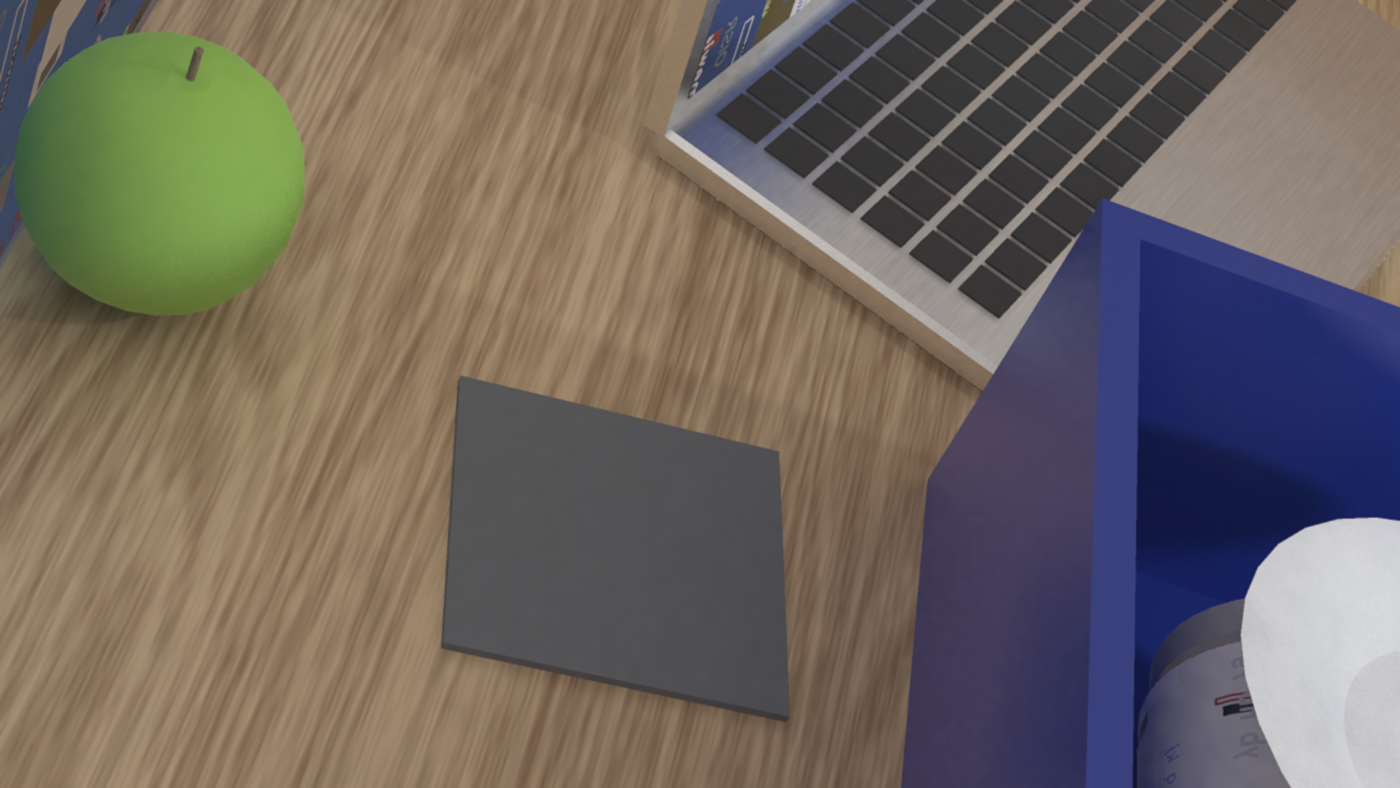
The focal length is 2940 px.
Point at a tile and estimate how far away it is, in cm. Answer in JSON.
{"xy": [616, 551], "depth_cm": 80.8}
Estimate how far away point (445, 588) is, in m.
0.780
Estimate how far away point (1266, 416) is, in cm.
82.5
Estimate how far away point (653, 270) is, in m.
0.894
